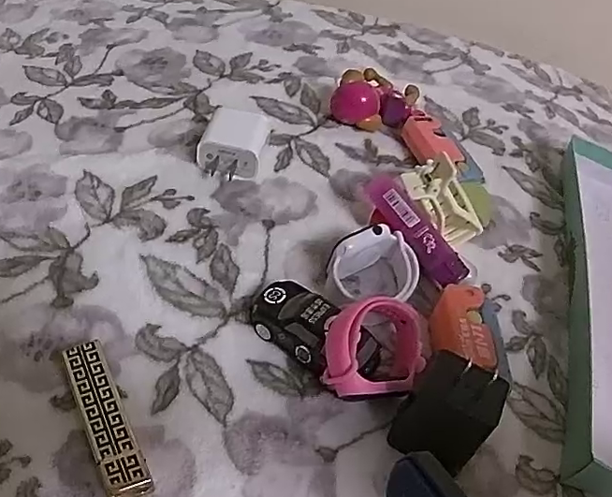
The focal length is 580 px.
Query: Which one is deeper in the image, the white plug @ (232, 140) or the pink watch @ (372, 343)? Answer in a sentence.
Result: The white plug, it's more distant.
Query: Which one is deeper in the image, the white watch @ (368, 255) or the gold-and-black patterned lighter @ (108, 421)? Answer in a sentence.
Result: The white watch, it's more distant.
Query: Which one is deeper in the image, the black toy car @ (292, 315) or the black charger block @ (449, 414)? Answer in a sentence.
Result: The black toy car, it's more distant.
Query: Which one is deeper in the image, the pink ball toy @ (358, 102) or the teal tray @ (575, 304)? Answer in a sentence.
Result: The pink ball toy, it's more distant.
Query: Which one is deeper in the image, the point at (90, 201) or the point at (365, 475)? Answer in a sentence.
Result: The point at (90, 201), it's more distant.
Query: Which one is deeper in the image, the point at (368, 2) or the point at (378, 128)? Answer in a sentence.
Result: The point at (368, 2), it's more distant.
